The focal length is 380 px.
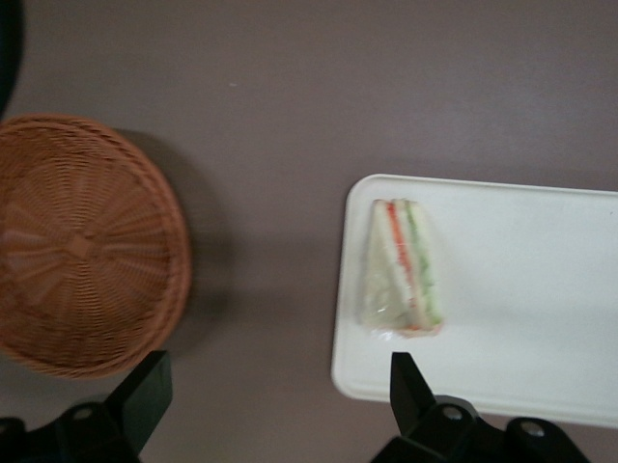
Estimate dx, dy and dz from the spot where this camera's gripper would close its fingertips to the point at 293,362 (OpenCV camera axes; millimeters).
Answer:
(-10, 101, 294)

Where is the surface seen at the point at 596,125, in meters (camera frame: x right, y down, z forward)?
(0.294, -0.115, 0.385)

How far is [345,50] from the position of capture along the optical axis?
15.53 inches

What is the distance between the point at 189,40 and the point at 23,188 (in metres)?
0.260

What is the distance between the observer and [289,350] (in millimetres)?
456

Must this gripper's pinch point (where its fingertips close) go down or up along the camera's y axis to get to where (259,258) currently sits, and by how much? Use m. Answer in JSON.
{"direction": "up", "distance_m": 0.027}

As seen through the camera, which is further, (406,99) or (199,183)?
(199,183)

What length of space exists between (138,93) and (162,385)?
38.0 centimetres

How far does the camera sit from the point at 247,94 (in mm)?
410

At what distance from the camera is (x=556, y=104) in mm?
385

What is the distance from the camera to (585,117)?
1.261 ft

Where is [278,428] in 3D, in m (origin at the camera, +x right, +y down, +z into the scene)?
(-0.042, 0.245, 0.474)

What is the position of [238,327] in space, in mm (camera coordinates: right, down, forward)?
(-90, 111, 456)

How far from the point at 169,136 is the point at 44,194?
16.4 cm

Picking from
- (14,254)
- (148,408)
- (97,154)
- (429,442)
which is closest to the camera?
(429,442)

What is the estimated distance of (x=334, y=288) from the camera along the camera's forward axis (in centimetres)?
43.8

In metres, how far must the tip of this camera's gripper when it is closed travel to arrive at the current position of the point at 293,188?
0.281

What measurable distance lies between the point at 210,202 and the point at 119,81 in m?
0.168

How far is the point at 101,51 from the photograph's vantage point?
41.6cm

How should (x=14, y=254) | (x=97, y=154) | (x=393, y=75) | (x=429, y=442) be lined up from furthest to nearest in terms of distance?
(x=14, y=254) > (x=97, y=154) > (x=393, y=75) > (x=429, y=442)

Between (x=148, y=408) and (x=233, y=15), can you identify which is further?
(x=233, y=15)

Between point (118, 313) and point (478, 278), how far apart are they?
423 mm

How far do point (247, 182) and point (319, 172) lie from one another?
82mm

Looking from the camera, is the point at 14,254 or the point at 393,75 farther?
the point at 14,254

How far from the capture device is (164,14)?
404mm

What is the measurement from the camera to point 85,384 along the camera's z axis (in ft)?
1.598

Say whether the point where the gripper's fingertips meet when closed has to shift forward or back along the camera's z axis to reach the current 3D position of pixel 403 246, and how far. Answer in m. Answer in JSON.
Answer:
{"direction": "forward", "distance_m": 0.246}
